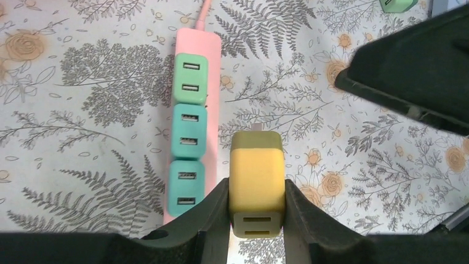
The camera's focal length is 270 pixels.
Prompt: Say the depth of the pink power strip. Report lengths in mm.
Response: 260 millimeters

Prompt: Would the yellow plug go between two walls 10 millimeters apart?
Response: No

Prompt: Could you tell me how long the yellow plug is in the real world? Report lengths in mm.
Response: 53 millimeters

